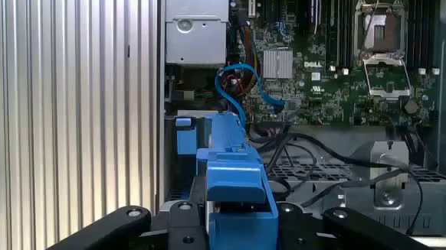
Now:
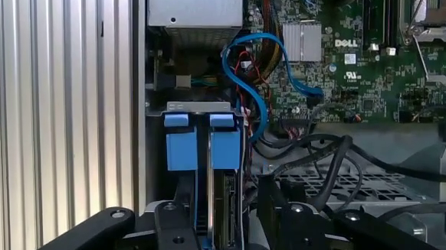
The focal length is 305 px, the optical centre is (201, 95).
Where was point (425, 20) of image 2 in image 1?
[373, 47]
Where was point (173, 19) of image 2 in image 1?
[182, 58]
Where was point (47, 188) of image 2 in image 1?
[87, 170]
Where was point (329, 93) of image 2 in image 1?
[300, 102]
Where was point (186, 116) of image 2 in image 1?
[189, 119]
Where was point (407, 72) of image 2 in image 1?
[359, 86]
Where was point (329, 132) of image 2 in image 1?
[299, 132]
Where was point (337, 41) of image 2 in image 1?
[306, 63]
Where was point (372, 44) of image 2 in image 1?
[331, 66]
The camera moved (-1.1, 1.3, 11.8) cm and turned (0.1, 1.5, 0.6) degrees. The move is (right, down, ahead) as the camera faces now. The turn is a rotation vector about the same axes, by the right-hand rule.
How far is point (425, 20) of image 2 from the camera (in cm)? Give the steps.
Same point in image 1: (373, 47)
Lens distortion: small
Without the rotation = (373, 47) rotated by (-0.1, -1.5, -0.6) degrees = (362, 46)
Disparity in x = 362 − 425 = -63 px
Pixels from centre = 362 − 201 = 161 px
Depth = (focal length × move right − pixels from centre × move ahead) / disparity = (305 × (-1.1) − 161 × 11.8) / (-63) = (-335.5 − 1899.8) / (-63) = -2235.3 / (-63) = 35.5 cm
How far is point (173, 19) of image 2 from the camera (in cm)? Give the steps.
Same point in image 1: (182, 58)
Lens distortion: small
Without the rotation = (182, 58) rotated by (-0.1, -1.5, -0.6) degrees = (174, 59)
Disparity in y = 59 − 19 = 40 px
Pixels from centre = 59 − 95 = -36 px
Depth = (focal length × move down − pixels from centre × move ahead) / disparity = (305 × 1.3 − (-36) × 11.8) / 40 = (396.5 − (-424.8)) / 40 = 821.3 / 40 = 20.5 cm
